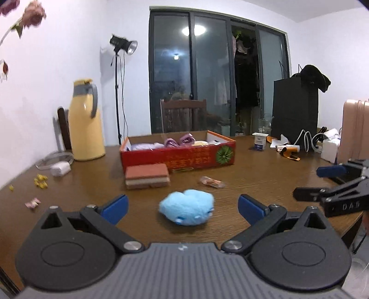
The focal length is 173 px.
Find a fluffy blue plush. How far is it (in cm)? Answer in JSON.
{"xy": [186, 209], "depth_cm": 24.8}
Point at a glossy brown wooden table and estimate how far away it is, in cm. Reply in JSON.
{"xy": [264, 174], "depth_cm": 43.1}
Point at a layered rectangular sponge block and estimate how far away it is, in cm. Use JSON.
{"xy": [147, 176], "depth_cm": 37.9}
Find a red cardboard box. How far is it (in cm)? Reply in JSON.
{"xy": [178, 156], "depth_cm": 46.4}
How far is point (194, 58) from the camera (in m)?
2.099
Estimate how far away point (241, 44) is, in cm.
231.0
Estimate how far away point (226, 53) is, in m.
2.186
